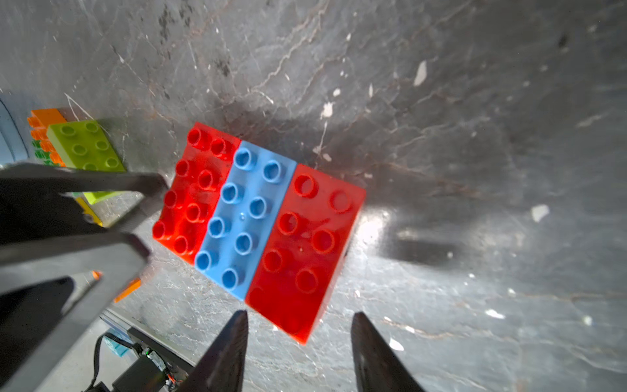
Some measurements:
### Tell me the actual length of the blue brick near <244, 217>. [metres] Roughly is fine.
0.06m

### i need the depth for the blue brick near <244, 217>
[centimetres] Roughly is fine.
10cm

